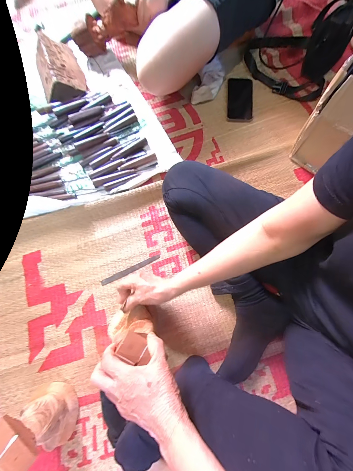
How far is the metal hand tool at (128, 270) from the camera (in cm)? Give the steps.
Edge pixels: (101, 284), (160, 256)
True size parallel to the image plane ≈ 16.7 cm
Apparent size = √((160 − 101)² + (284 − 256)²) = 65 px
Focal length ≈ 200 px
Depth = focal length × true size ÷ apparent size = 200 × 16.7 ÷ 65 = 51.4 cm
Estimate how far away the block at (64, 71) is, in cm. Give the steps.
Edge pixels: (41, 30), (63, 102)
True size parallel to the image plane ≈ 22.6 cm
Apparent size = √((63 − 41)² + (102 − 30)²) = 75 px
Depth = focal length × true size ÷ apparent size = 200 × 22.6 ÷ 75 = 60.3 cm
